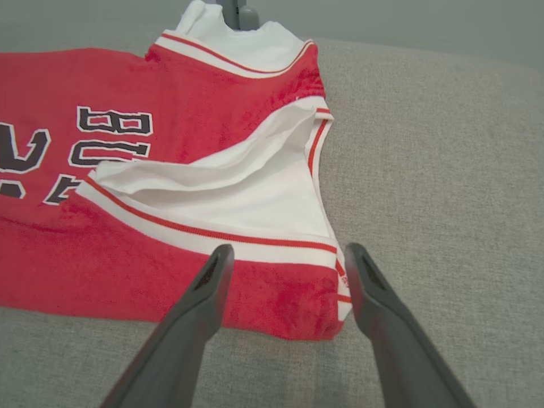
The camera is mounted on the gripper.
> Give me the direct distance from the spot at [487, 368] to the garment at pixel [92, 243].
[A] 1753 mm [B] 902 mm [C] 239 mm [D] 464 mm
[C]
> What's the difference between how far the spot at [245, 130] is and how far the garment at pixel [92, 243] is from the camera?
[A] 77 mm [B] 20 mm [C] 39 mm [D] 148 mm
[C]
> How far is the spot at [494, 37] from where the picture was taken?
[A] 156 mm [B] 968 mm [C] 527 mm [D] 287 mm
[C]
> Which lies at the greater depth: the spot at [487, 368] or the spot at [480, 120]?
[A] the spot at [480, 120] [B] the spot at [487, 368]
[A]
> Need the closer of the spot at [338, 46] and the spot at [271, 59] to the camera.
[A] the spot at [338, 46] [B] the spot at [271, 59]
[B]
